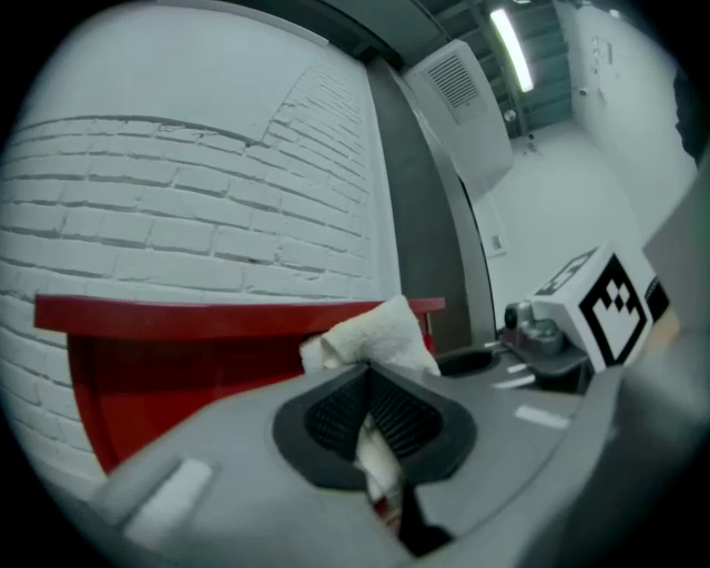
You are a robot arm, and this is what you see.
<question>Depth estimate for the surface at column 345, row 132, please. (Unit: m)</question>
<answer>0.545m.</answer>
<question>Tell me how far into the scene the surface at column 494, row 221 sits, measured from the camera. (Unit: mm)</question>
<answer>2200mm.</answer>
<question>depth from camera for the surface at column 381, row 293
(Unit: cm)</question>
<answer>48.9cm.</answer>
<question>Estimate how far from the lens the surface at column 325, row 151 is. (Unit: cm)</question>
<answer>45.9cm.</answer>
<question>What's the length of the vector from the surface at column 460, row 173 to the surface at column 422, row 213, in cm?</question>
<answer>286.2cm.</answer>
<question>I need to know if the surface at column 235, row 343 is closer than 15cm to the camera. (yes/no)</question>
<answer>Yes.</answer>
